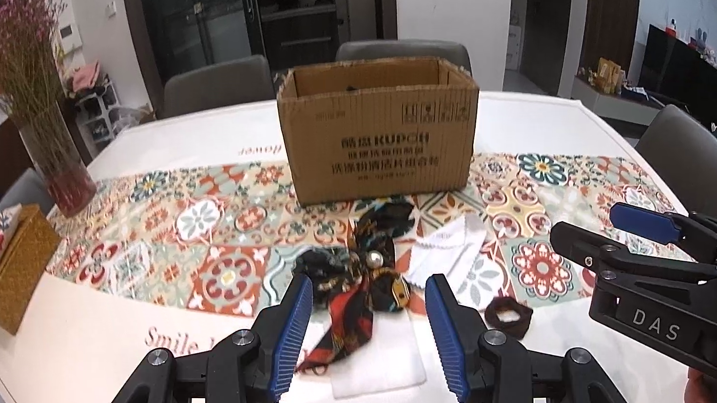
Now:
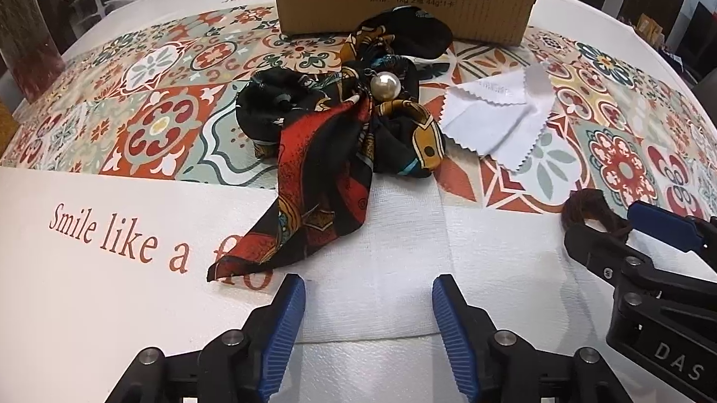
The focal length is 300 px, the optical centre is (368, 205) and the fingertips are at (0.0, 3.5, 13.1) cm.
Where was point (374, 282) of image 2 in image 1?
[381, 365]
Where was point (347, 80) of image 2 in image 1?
[354, 262]
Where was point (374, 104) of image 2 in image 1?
[370, 275]
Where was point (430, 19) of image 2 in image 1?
[399, 204]
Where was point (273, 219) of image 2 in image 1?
[328, 341]
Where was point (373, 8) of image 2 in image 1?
[359, 184]
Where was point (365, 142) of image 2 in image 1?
[368, 299]
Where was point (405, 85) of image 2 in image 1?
[385, 254]
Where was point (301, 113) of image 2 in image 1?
[337, 292]
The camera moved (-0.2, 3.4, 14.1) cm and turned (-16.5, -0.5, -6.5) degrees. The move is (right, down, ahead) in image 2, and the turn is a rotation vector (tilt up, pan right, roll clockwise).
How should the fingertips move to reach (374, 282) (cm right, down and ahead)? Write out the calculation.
Match in image 1: (381, 365)
Lens distortion: too large to triangulate
Depth ≈ 12.8 cm
Right of the camera = (x - centre x) × depth / focal length = (374 - 368) × 12.8 / 300 = 0.3 cm
Down from the camera = (y - centre y) × depth / focal length = (282 - 205) × 12.8 / 300 = 3.3 cm
Offset = (right, down, depth) - fingertips = (0.3, 3.3, 12.8) - (0.0, 3.5, 13.1) = (0.3, -0.2, -0.3) cm
Between the fingers? yes
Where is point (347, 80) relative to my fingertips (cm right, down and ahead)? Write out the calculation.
Match in image 1: (354, 262)
Lens distortion: too large to triangulate
Depth ≈ 14.1 cm
Right of the camera ≈ -1.0 cm
Down from the camera ≈ -6.3 cm
Offset = (right, down, depth) - fingertips = (-1.0, -6.3, 14.1) - (0.0, 3.5, 13.1) = (-1.0, -9.8, 1.0) cm
Between the fingers? no
